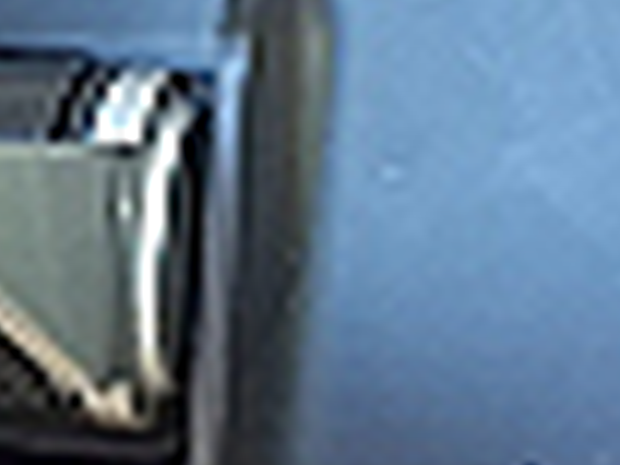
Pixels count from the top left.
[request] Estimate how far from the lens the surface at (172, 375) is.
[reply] The surface at (172, 375) sits about 36.3 cm away.
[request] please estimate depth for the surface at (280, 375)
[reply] Approximately 38.3 cm.
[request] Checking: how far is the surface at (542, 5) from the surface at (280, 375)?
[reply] Around 15.5 cm, point to point.
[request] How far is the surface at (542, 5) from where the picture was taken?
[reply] It's roughly 39.1 cm from the lens.
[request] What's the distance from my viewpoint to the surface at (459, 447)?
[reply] It's 38.1 cm away.
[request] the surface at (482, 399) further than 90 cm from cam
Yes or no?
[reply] No.
